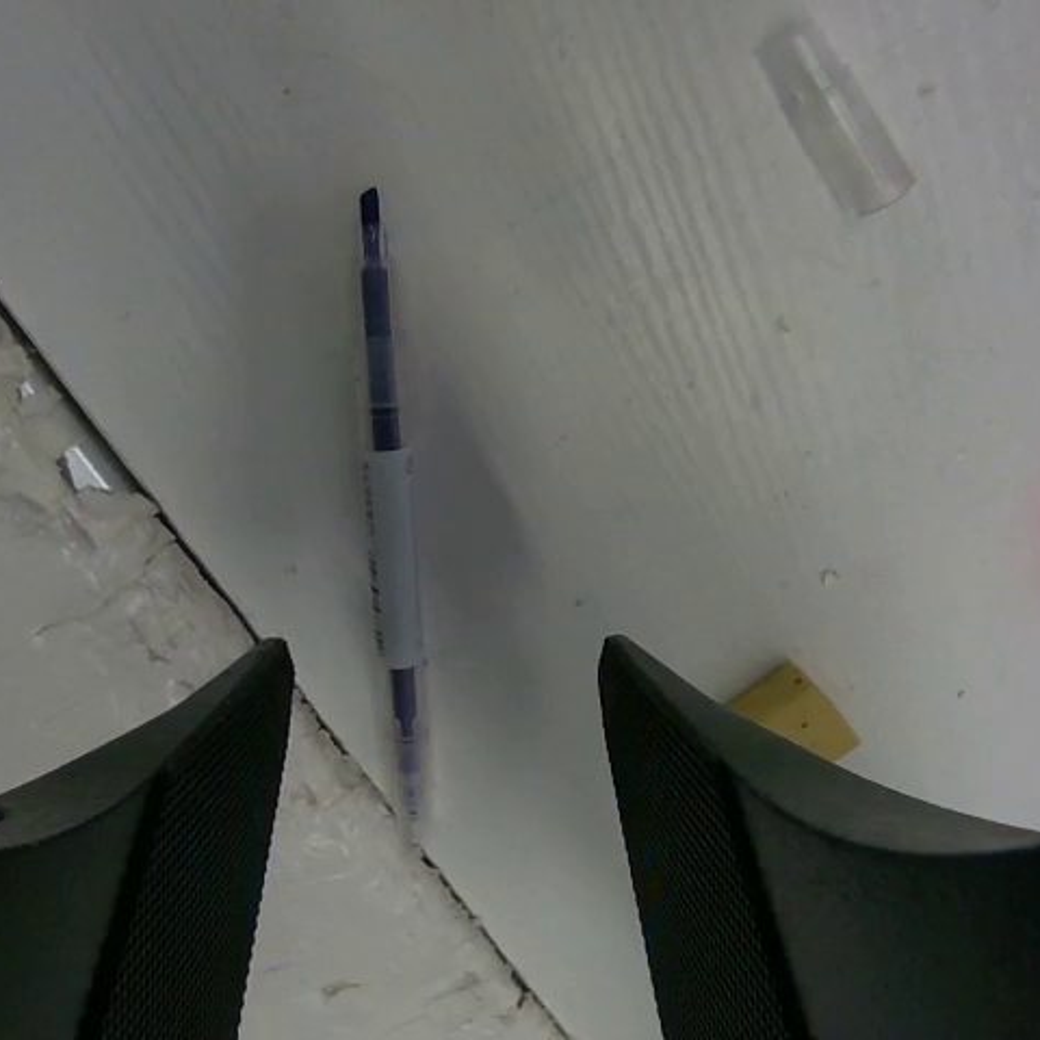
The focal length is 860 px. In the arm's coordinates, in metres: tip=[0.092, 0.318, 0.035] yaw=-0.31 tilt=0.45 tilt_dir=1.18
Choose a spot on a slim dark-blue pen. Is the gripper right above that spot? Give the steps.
Slim dark-blue pen: at (388, 588)
Spot straight below the gripper: (442, 556)
Gap right in the picture ≈ -0.012 m
Gap up in the picture ≈ -0.006 m
Picture right, in the arm's axes = (cos(yaw), sin(yaw)) = (cos(-0.31), sin(-0.31)) = (0.952, -0.305)
Picture up, in the arm's axes = (-sin(yaw), cos(yaw)) = (0.305, 0.952)
Move = gap right × picture right + gap up × picture up = -0.012 × (0.952, -0.305) + (-0.006) × (0.305, 0.952) = (-0.013, -0.002) m
New position = tip + move = (0.092, 0.318) + (-0.013, -0.002) = (0.079, 0.316) m
Length of the move = √((-0.013)² + (-0.002)²) = 0.013 m
Lined up (within 0.02 m)? 0.013 < 0.02, so yes
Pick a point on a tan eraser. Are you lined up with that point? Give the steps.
Tan eraser: at (796, 707)
Spot straight below the gripper: (442, 556)
Gap right in the picture ≈ 0.077 m
Gap up in the picture ≈ -0.033 m
Picture right, in the arm's axes = (cos(yaw), sin(yaw)) = (cos(-0.31), sin(-0.31)) = (0.952, -0.305)
Picture up, in the arm's axes = (-sin(yaw), cos(yaw)) = (0.305, 0.952)
Move = gap right × picture right + gap up × picture up = 0.077 × (0.952, -0.305) + (-0.033) × (0.305, 0.952) = (0.063, -0.055) m
New position = tip + move = (0.092, 0.318) + (0.063, -0.055) = (0.155, 0.263) m
Length of the move = √(0.063² + (-0.055)²) = 0.084 m
Lined up (within 0.02 m)? 0.084 ≥ 0.02, so no
